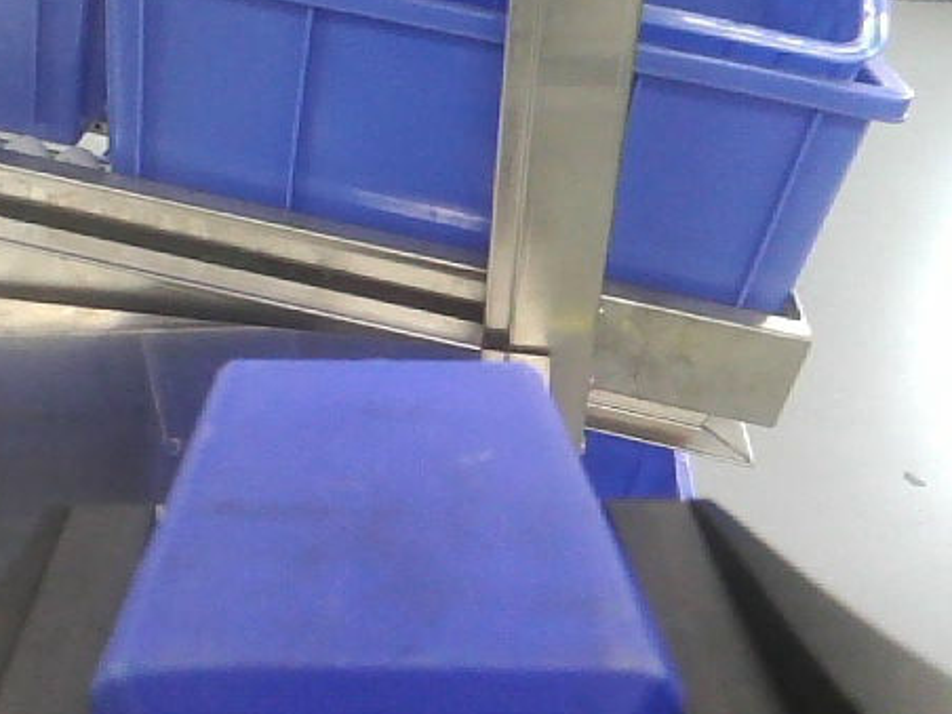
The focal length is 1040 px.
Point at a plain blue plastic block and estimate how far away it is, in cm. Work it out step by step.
Position in the image: (386, 624)
Edges: (129, 595), (637, 595)
Span in the image = 637 - 129 = 508 px
True span: about 4.0 cm
Depth = focal length * true span / span in the image = 1040 * 4.0 / 508 = 8.2 cm
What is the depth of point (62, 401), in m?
0.551
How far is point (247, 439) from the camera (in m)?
0.106
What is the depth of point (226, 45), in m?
0.624
